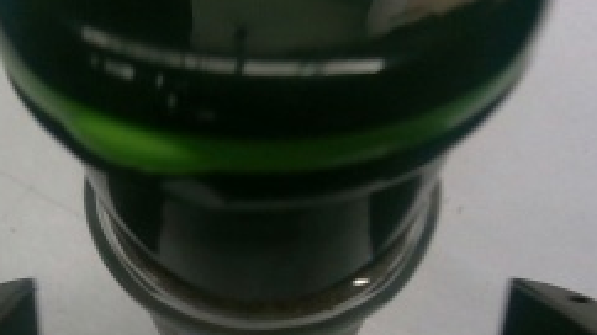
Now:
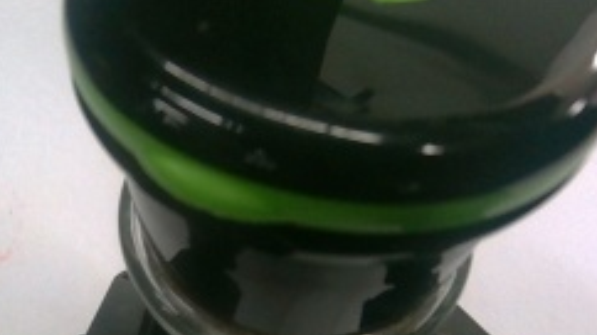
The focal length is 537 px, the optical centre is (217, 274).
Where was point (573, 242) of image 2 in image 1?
out of view
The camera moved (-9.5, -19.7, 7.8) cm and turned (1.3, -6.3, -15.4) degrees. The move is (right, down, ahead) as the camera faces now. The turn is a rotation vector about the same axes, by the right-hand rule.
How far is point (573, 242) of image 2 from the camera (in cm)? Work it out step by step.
Same point in image 1: out of view, so can't triangulate
Estimated depth ≈ 18.3 cm
